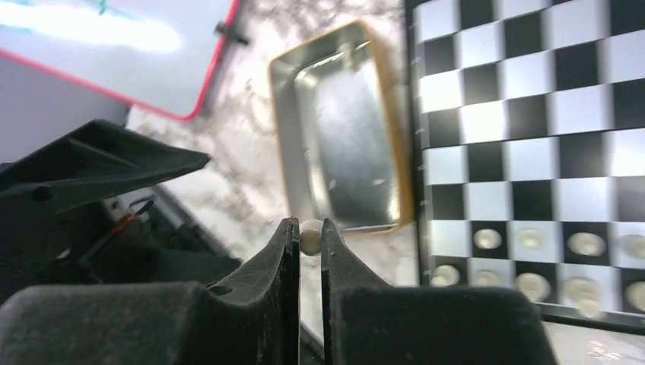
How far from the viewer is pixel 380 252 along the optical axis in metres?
0.339

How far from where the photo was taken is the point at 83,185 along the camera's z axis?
169 mm

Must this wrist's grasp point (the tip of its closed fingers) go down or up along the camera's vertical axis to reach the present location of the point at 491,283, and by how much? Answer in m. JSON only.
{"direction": "down", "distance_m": 0.062}

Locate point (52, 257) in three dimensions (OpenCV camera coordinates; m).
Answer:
(-0.160, 0.043, 0.193)

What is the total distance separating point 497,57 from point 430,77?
0.054 meters

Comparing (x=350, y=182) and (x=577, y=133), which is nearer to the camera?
(x=577, y=133)

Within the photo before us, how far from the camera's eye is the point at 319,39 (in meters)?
0.312

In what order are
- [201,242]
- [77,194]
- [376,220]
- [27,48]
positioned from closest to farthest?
[77,194]
[376,220]
[27,48]
[201,242]

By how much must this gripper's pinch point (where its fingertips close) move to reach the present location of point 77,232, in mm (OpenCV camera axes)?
(-156, 12, 63)

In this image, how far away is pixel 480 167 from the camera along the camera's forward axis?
0.889 ft

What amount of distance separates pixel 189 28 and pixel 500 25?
0.346 metres

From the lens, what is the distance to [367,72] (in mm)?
334

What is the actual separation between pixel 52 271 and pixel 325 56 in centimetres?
29.6

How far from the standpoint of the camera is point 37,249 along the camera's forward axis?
0.184 metres

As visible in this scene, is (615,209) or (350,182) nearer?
(615,209)

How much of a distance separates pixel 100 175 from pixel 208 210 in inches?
11.66

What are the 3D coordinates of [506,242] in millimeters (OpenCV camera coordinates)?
(146, 47, 262)

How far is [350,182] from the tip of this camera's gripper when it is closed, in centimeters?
20.5

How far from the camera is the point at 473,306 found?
0.032m

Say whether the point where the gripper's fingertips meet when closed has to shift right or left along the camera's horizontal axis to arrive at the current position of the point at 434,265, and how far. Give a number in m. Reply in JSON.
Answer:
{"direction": "right", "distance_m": 0.104}

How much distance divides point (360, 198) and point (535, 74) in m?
0.185

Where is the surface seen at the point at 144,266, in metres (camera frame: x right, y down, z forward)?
(-0.142, 0.065, 0.259)

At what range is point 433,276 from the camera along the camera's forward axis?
293mm

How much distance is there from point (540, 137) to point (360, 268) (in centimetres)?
22.9

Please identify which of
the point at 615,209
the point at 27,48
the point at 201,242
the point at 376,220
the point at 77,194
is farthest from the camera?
the point at 201,242

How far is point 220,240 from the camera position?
466 mm

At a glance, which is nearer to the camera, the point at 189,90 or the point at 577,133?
the point at 577,133
